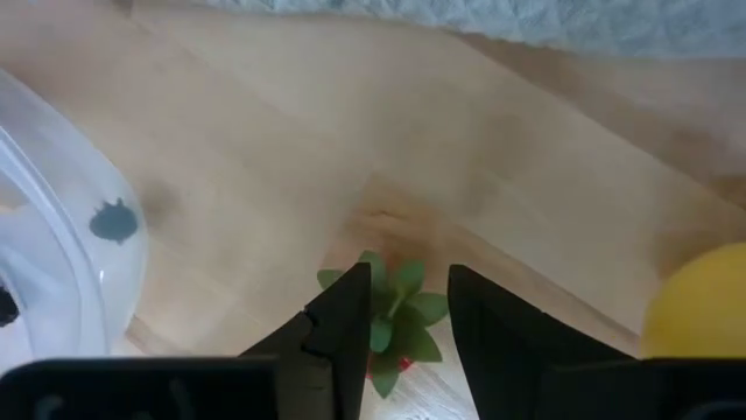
> You're looking through the wrist camera. How would you move to aim straight at the red strawberry at pixel x=392, y=321?
left by 5 millimeters / down by 14 millimeters
> What's the depth of the red strawberry at pixel x=392, y=321 in this frame?
around 113 millimeters
